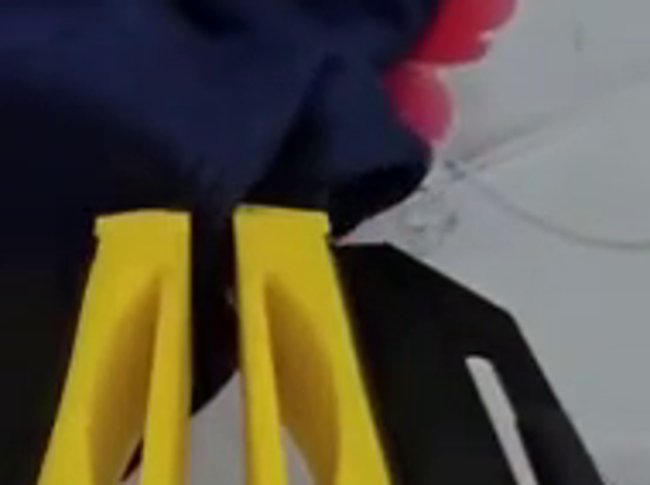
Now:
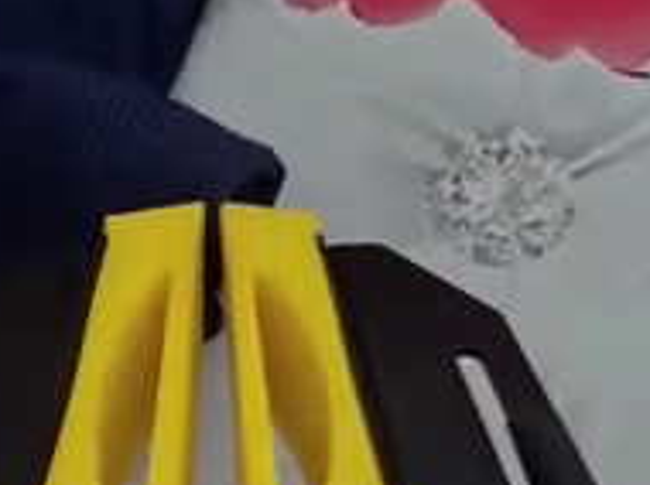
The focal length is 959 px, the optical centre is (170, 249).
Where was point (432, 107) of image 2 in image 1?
out of view
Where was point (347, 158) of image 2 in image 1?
out of view
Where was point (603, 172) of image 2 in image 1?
out of view
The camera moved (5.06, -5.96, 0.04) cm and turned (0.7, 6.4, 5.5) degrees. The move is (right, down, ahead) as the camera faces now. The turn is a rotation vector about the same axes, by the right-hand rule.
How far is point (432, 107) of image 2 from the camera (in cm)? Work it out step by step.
In image 1: out of view, so can't triangulate
Estimated depth ≈ 22.0 cm
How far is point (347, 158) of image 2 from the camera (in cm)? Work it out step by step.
In image 1: out of view, so can't triangulate
Estimated depth ≈ 22.7 cm
